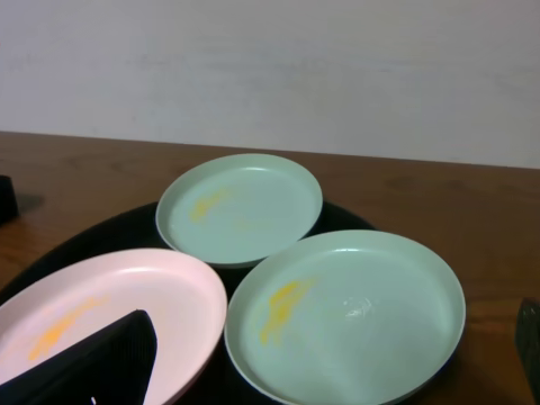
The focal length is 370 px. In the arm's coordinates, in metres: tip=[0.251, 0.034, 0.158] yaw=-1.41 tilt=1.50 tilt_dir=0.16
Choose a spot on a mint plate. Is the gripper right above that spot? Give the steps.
Mint plate: at (347, 315)
Where the gripper would land: below the picture
Gap right in the picture ~ 0.018 m
Gap up in the picture ~ 0.152 m
Picture right, in the arm's axes = (cos(yaw), sin(yaw)) = (cos(-1.41), sin(-1.41)) = (0.160, -0.987)
Picture up, in the arm's axes = (-sin(yaw), cos(yaw)) = (0.987, 0.160)
Move = gap right * picture right + gap up * picture up = 0.018 * (0.160, -0.987) + 0.152 * (0.987, 0.160) = (0.153, 0.007) m
Goal = tip + move = (0.251, 0.034) + (0.153, 0.007) = (0.404, 0.041) m
Distance to move = sqrt(0.153**2 + 0.007**2) = 0.153 m
Lined up (within 0.02 m)? 0.153 >= 0.02, so no
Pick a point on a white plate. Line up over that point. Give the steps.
White plate: at (92, 315)
Where the gripper would land: below the picture
Gap right in the picture ~ -0.195 m
Gap up in the picture ~ 0.151 m
Picture right, in the arm's axes = (cos(yaw), sin(yaw)) = (cos(-1.41), sin(-1.41)) = (0.160, -0.987)
Picture up, in the arm's axes = (-sin(yaw), cos(yaw)) = (0.987, 0.160)
Move = gap right * picture right + gap up * picture up = -0.195 * (0.160, -0.987) + 0.151 * (0.987, 0.160) = (0.118, 0.217) m
Goal = tip + move = (0.251, 0.034) + (0.118, 0.217) = (0.369, 0.251) m
Distance to move = sqrt(0.118**2 + 0.217**2) = 0.247 m
Lined up to begin with (within 0.02 m)? 0.247 >= 0.02, so no
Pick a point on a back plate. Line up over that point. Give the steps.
Back plate: at (240, 208)
Where the gripper would land: below the picture
Gap right in the picture ~ -0.100 m
Gap up in the picture ~ 0.300 m
Picture right, in the arm's axes = (cos(yaw), sin(yaw)) = (cos(-1.41), sin(-1.41)) = (0.160, -0.987)
Picture up, in the arm's axes = (-sin(yaw), cos(yaw)) = (0.987, 0.160)
Move = gap right * picture right + gap up * picture up = -0.100 * (0.160, -0.987) + 0.300 * (0.987, 0.160) = (0.280, 0.147) m
Goal = tip + move = (0.251, 0.034) + (0.280, 0.147) = (0.531, 0.181) m
Distance to move = sqrt(0.280**2 + 0.147**2) = 0.316 m
Lined up to begin with (within 0.02 m)? 0.316 >= 0.02, so no
